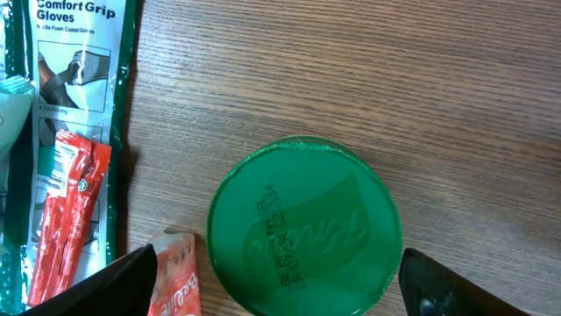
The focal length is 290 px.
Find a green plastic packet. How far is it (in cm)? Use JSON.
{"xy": [68, 36], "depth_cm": 17.2}
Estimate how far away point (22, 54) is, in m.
0.179
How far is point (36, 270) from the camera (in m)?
0.183
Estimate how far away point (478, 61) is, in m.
0.156
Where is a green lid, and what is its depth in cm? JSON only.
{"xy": [304, 241], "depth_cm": 8.9}
